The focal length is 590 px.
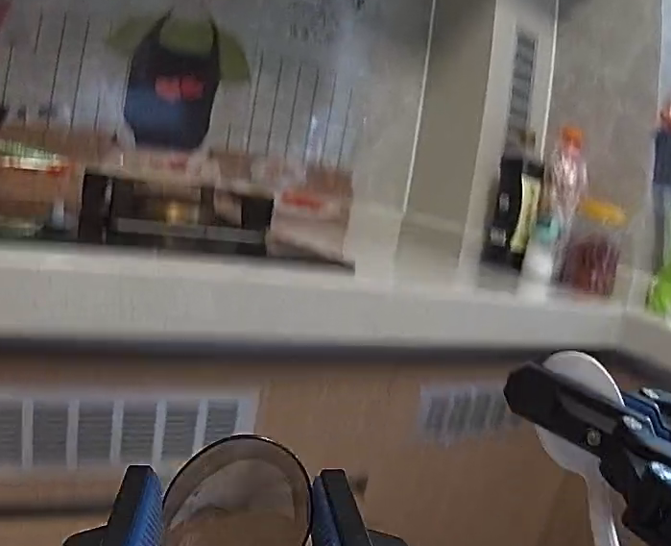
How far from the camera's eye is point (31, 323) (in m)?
0.38

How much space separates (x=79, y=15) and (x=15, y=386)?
712mm

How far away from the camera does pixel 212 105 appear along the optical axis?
3.321ft

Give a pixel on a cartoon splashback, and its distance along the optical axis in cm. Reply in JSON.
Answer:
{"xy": [135, 42], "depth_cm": 91.4}

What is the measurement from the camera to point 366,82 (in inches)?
46.10

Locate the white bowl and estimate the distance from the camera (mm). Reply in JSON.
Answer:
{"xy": [587, 379], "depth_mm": 197}

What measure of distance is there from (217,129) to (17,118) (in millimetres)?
353

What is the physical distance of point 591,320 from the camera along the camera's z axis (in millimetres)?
739

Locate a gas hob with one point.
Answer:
[1,201]

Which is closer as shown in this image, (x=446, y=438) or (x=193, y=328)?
(x=193, y=328)

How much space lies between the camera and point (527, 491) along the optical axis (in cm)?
80.8

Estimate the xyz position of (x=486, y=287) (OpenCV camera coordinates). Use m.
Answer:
(0.180, 0.015, 0.690)

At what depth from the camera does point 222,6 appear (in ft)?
3.21

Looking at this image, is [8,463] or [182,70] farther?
[182,70]

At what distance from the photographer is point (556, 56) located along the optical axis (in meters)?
1.17

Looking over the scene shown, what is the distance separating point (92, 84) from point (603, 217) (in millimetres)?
915

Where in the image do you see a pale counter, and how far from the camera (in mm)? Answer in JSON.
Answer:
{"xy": [39, 273], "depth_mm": 372}

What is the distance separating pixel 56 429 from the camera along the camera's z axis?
16.62 inches

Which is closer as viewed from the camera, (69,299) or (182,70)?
(69,299)

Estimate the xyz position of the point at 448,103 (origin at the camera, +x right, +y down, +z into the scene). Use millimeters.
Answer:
(242, -350, 1180)

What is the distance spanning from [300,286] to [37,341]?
0.706ft
